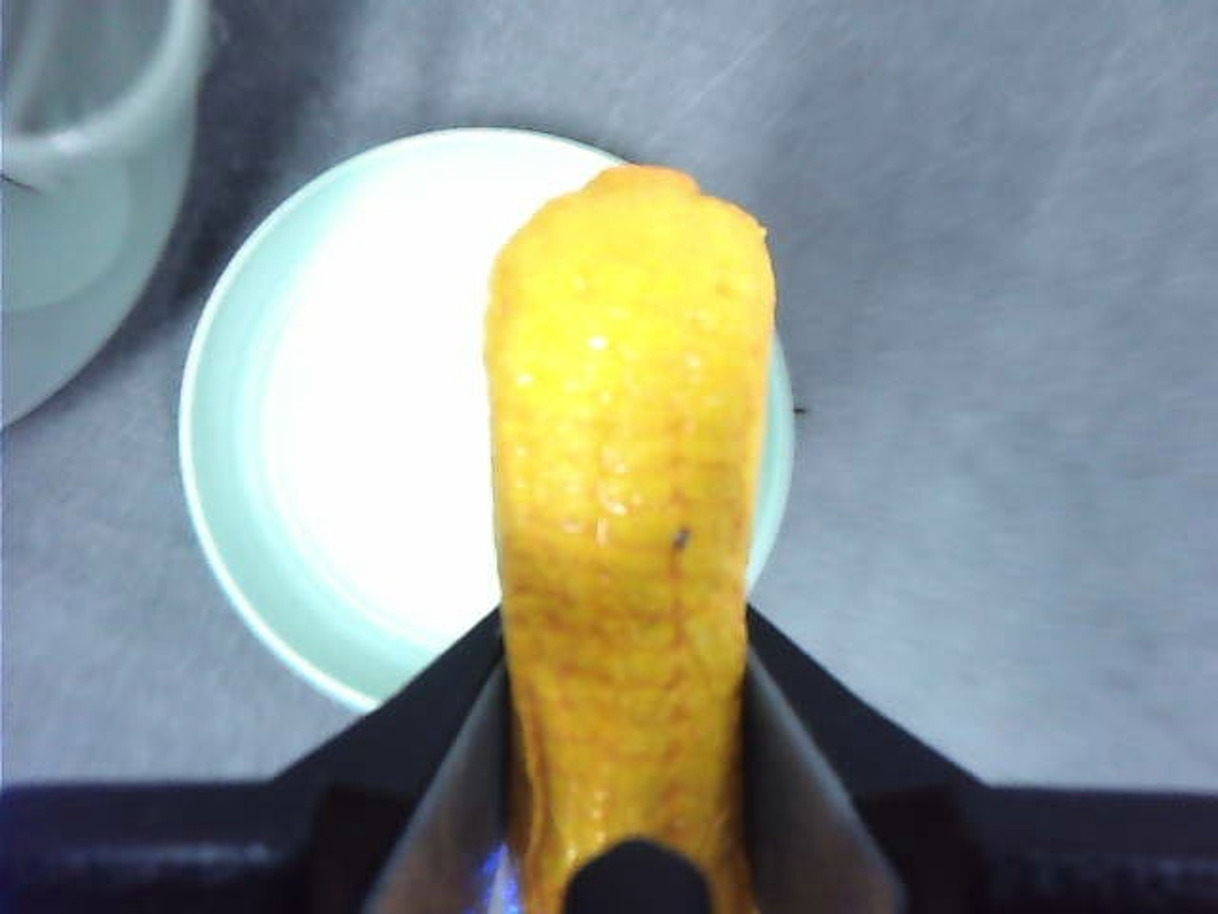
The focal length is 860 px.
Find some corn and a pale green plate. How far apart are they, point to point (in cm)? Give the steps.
Corn: at (630, 476), depth ≈ 9.1 cm
Pale green plate: at (307, 476), depth ≈ 29.7 cm
Difference across the image ≈ 11.0 cm
Depth difference = 29.7 − 9.1 = 20.6 cm
Total distance = √(difference across the image² + depth difference²) = √(11.0² + 20.6²) = 23.4 cm
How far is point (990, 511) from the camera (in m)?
0.34
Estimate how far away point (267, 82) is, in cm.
30.3
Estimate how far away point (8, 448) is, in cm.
28.9
